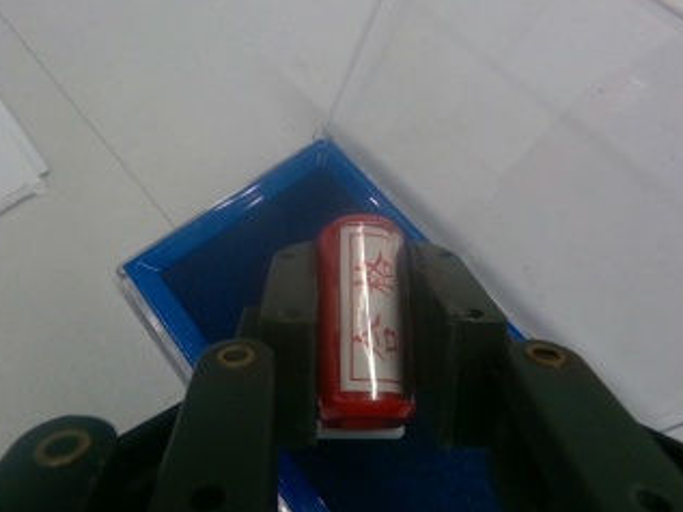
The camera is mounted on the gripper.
Input: Where along the depth axis is the blue tray at pixel (x=220, y=274), counting from the camera, in cm?
Output: 14.6 cm
Input: distance camera pixel (x=319, y=59)
[cm]
Output: 20.6 cm
Input: please estimate depth for pixel (x=20, y=285)
[cm]
Output: 15.5 cm
Input: What is the distance between the camera and pixel (x=662, y=394), in cm?
Output: 15.5 cm
Input: Please report the distance between the lens and pixel (x=470, y=207). [cm]
Output: 17.9 cm
Input: Which is at a greater distance from the camera, pixel (x=203, y=263) or pixel (x=274, y=145)?
Output: pixel (x=274, y=145)
Input: In this picture, how far from the camera is pixel (x=593, y=297), in cm?
Output: 16.7 cm
